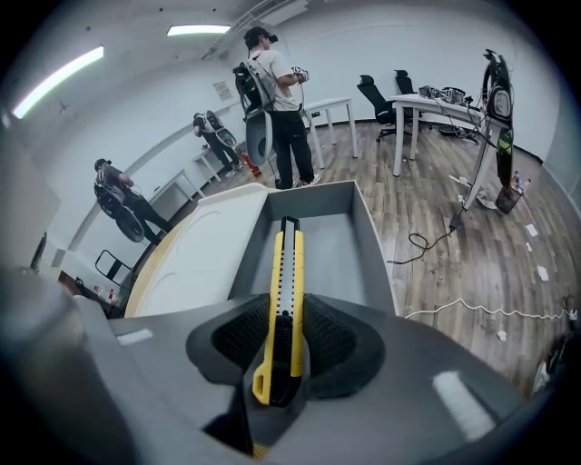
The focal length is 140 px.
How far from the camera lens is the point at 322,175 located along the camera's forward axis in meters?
1.463

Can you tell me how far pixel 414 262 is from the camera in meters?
0.600

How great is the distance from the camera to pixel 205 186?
279.0cm

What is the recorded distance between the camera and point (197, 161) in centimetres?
250.5

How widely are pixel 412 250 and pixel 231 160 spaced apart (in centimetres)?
308.7

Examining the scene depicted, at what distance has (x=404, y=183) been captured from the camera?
3.199ft

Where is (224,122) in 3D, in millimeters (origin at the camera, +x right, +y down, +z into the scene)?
(-1553, -2553, 2670)

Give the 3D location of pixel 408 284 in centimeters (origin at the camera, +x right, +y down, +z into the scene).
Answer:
(62.0, 29.6, 54.5)

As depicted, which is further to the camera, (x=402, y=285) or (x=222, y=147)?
(x=222, y=147)

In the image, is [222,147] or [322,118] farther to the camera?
[322,118]

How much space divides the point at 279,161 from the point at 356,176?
778 mm

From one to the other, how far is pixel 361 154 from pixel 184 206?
11.005 feet

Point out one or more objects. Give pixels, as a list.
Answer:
- open grey box [370,231]

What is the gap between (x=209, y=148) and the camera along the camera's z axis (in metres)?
2.233

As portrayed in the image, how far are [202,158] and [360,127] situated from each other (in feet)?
9.976

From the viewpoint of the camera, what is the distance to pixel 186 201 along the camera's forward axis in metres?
2.563

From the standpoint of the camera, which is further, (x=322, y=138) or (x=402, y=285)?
(x=322, y=138)

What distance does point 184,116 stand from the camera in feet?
6.391
